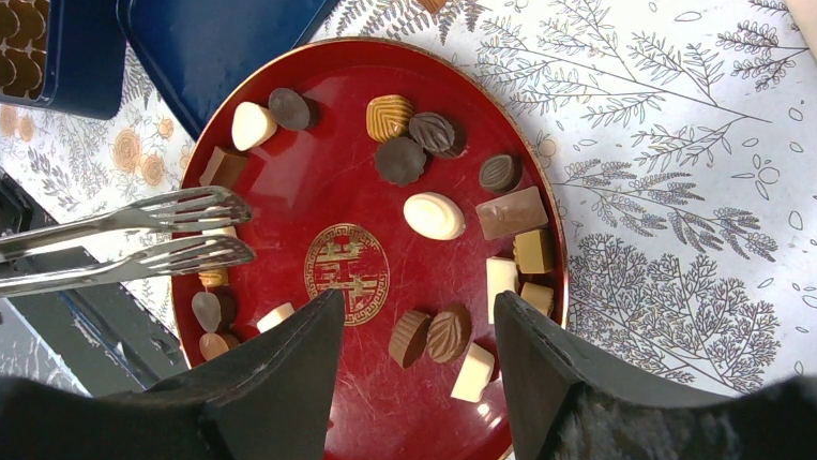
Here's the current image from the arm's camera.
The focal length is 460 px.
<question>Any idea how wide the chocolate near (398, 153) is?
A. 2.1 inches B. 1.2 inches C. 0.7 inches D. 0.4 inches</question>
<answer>B</answer>
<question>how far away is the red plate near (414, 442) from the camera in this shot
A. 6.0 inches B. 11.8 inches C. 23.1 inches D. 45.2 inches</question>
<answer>B</answer>
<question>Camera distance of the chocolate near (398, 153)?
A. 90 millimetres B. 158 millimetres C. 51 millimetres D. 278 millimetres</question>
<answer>D</answer>
